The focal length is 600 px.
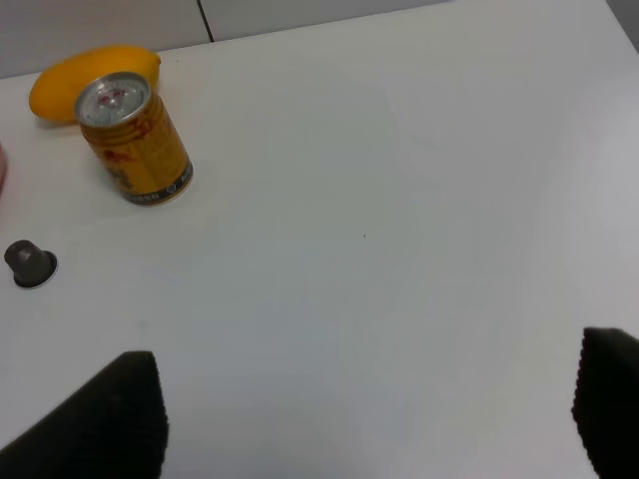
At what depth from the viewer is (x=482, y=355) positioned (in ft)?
1.268

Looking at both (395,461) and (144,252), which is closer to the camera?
(395,461)

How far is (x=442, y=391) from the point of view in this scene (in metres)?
0.375

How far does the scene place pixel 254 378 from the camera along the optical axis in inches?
15.74

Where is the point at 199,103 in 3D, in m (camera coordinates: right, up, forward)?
(-0.117, 0.139, 0.597)

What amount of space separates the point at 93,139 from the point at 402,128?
256 millimetres

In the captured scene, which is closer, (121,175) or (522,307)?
(522,307)

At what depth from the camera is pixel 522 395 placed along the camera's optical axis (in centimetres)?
36.6

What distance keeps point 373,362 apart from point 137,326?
6.90 inches

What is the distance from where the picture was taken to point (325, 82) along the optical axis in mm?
587

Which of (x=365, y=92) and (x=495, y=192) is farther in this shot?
(x=365, y=92)

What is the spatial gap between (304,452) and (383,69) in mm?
376

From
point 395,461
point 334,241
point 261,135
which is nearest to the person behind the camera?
point 395,461

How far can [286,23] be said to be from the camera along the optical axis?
0.649 metres

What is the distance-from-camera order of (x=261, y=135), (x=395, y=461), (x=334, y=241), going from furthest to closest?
(x=261, y=135)
(x=334, y=241)
(x=395, y=461)

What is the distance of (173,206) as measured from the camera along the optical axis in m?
0.512

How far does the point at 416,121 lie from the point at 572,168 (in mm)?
136

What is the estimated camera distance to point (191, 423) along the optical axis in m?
0.387

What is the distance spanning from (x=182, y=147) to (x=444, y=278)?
9.80 inches

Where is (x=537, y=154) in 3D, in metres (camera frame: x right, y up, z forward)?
(0.177, 0.072, 0.488)

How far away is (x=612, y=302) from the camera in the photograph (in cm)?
39.6

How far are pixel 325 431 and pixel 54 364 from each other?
0.203 metres

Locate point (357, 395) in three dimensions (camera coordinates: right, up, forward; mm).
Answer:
(26, -97, 382)
